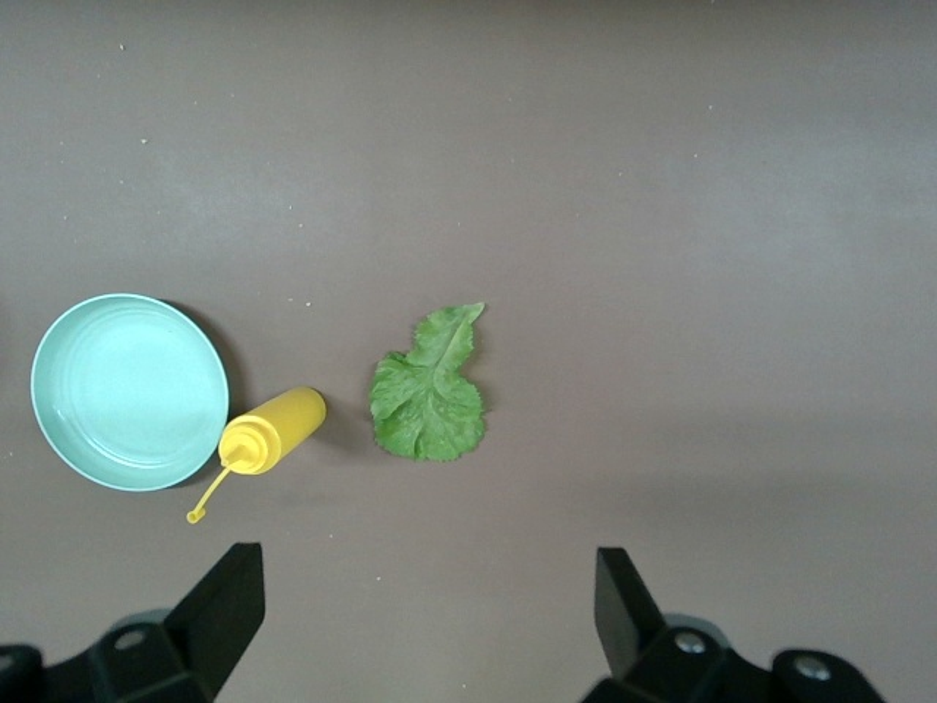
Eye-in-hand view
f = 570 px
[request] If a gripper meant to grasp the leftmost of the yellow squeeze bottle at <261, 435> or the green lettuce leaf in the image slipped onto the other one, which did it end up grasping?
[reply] the green lettuce leaf
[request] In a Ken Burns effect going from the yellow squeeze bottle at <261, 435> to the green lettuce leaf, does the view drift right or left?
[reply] right
